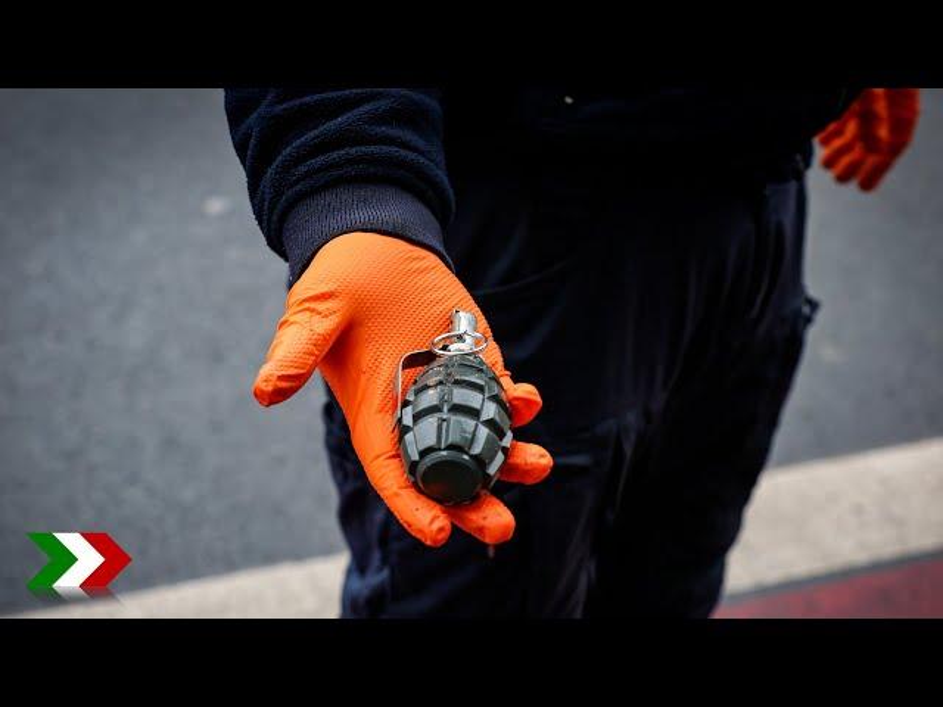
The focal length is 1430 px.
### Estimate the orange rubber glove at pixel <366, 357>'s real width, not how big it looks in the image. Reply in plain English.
The estimated width of the orange rubber glove at pixel <366, 357> is 131 mm.

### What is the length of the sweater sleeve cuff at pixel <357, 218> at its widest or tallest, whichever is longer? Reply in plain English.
The estimated length of the sweater sleeve cuff at pixel <357, 218> is 86 mm.

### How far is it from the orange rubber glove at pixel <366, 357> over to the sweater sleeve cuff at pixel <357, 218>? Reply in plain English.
The vector from the orange rubber glove at pixel <366, 357> to the sweater sleeve cuff at pixel <357, 218> has a length of 78 mm.

